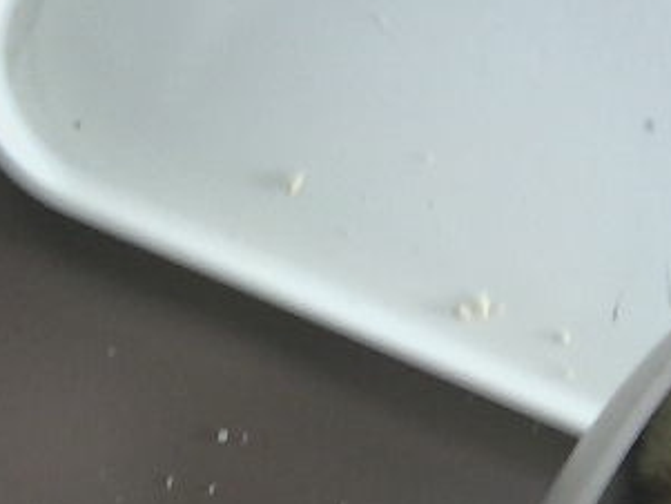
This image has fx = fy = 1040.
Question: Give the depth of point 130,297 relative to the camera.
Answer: 22.4 cm.

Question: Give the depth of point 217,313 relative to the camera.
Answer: 23.0 cm.

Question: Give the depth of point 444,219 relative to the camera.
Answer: 24.8 cm.

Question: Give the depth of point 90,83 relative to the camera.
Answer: 22.1 cm.

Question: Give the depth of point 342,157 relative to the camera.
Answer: 23.9 cm.

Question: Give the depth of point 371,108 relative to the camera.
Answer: 24.2 cm.

